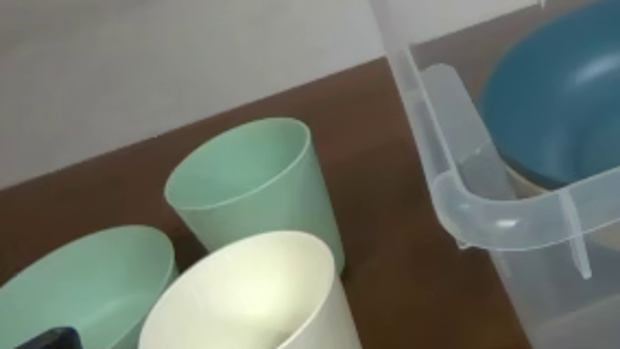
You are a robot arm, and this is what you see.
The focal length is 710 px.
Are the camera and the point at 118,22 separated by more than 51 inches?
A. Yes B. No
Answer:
B. No
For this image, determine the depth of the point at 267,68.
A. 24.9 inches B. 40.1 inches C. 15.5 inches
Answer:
A. 24.9 inches
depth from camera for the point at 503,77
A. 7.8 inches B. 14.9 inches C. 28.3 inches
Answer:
B. 14.9 inches
